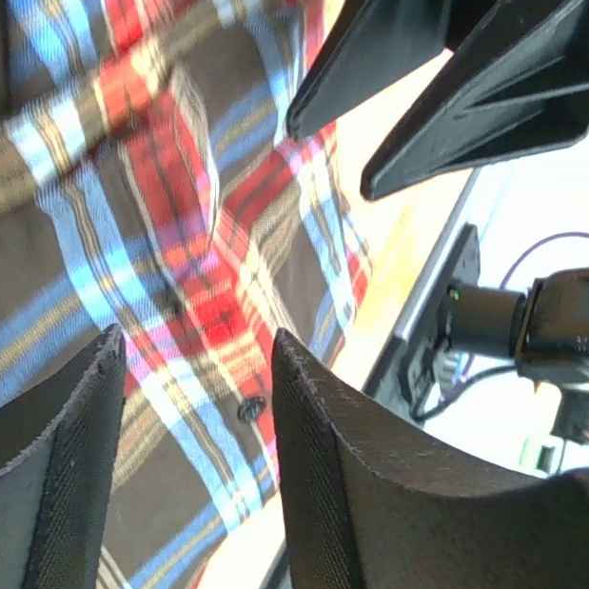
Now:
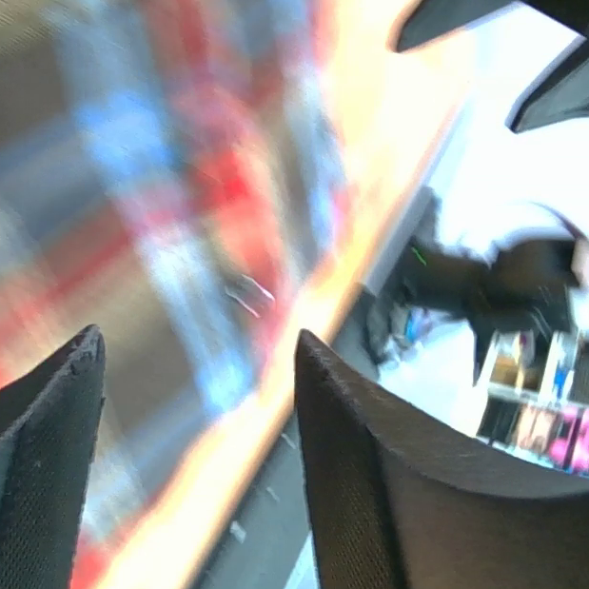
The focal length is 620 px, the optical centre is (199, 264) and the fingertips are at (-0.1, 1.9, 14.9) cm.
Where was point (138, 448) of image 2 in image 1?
[156, 577]
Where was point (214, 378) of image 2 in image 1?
[227, 498]
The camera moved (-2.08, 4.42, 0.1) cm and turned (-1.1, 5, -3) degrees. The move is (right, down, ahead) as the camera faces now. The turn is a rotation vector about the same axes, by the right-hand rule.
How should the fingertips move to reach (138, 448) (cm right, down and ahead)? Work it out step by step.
In image 1: (156, 577)
Lens distortion: small
With the camera's turn undone = (156, 577) rotated by (1.1, -5, 3) degrees = (86, 561)
Disparity in y = 561 - 448 = 113 px
Pixels from centre = 561 - 264 = 297 px
Depth = (focal length * move down - pixels from centre * move ahead) / disparity = (620 * 4.42 - 297 * 0.1) / 113 = (2740.4 - 29.7) / 113 = 2710.7 / 113 = 24.0 cm
Right of the camera = (x - centre x) * depth / focal length = (138 - 199) * 24.0 / 620 = -2.4 cm
Down from the camera = (y - centre y) * depth / focal length = (448 - 264) * 24.0 / 620 = 7.1 cm
From the fingertips = (right, down, depth) - fingertips = (-2.4, 7.1, 24.0) - (-0.1, 1.9, 14.9) = (-2.3, 5.2, 9.1) cm
Between the fingers? no
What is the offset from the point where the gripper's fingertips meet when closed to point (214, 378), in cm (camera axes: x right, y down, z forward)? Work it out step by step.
In image 1: (227, 498)
Lens distortion: small
With the camera's turn undone = (227, 498) rotated by (1.1, -5, 3) degrees = (161, 484)
Disparity in y = 484 - 378 = 106 px
Pixels from centre = 484 - 264 = 220 px
Depth = (focal length * move down - pixels from centre * move ahead) / disparity = (620 * 4.42 - 220 * 0.1) / 106 = (2740.4 - 22) / 106 = 2718.4 / 106 = 25.6 cm
Right of the camera = (x - centre x) * depth / focal length = (214 - 199) * 25.6 / 620 = 0.6 cm
Down from the camera = (y - centre y) * depth / focal length = (378 - 264) * 25.6 / 620 = 4.7 cm
From the fingertips = (right, down, depth) - fingertips = (0.6, 4.7, 25.6) - (-0.1, 1.9, 14.9) = (0.7, 2.8, 10.7) cm
Between the fingers? no
